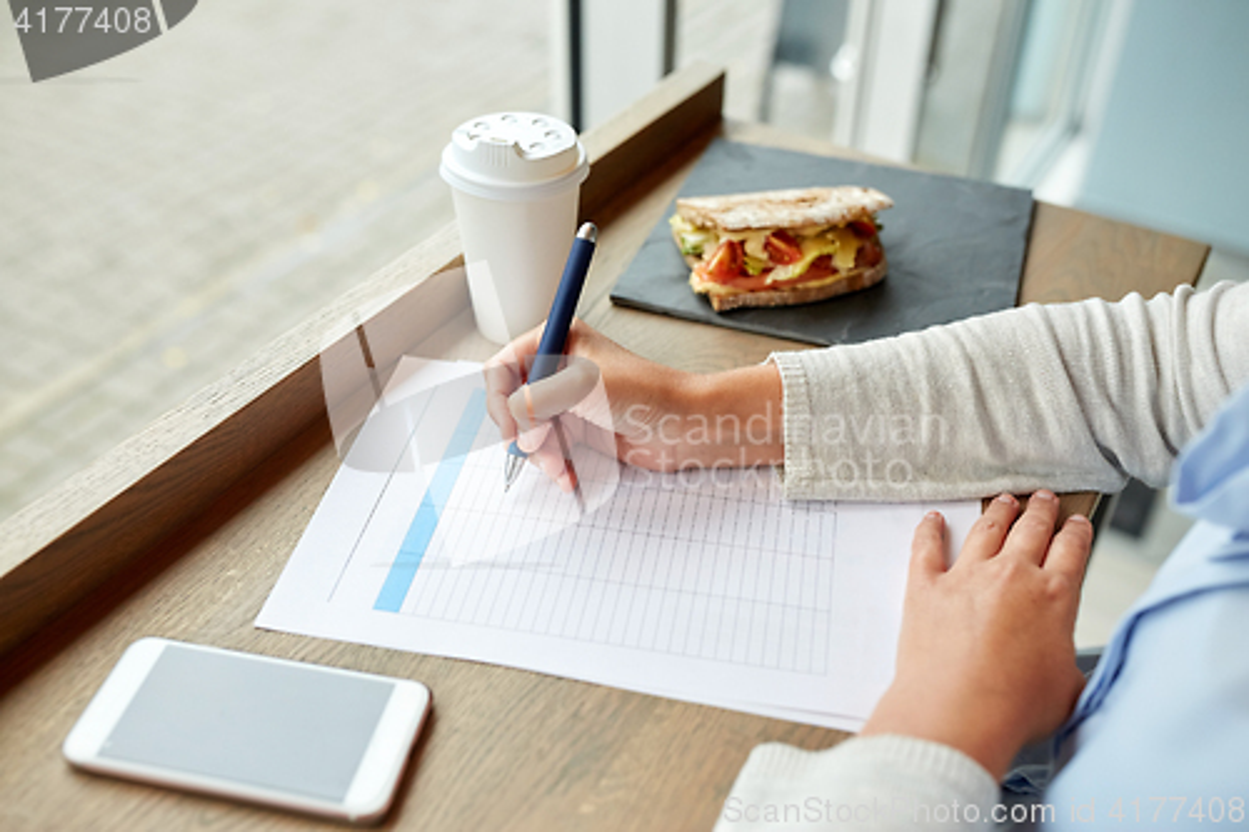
[request] Hey, how wide's the blue pen at (x=555, y=328)?
[reply] 0.9 cm
[request] From the camera, how far is the white smartphone at (x=251, y=728)?
A: 17.9 cm
B: 83.2 cm
C: 29.8 cm
D: 49.8 cm
[reply] D
[request] wondering how long the plastic cup lid at (x=513, y=156) is
A: 12.5 cm
B: 7.2 cm
C: 21.7 cm
[reply] B
[request] If you measured from the camera, would the white paper coffee cup at (x=513, y=213) or the sandwich at (x=780, y=246) be closer?
A: the white paper coffee cup
B: the sandwich
[reply] A
[request] Set the gripper width for the white smartphone at (x=251, y=728): how wide is it?
A: 8.0 cm
B: 5.7 cm
C: 4.0 cm
[reply] B
[request] Distance of the white paper coffee cup at (x=513, y=213) relative to the paper form at (x=603, y=568)?
A: 19.7 cm
B: 9.9 cm
[reply] A
[request] What is the longest measurement of the sandwich at (x=780, y=246)?
A: 22.3 cm
B: 12.0 cm
C: 3.4 cm
D: 6.4 cm
[reply] B
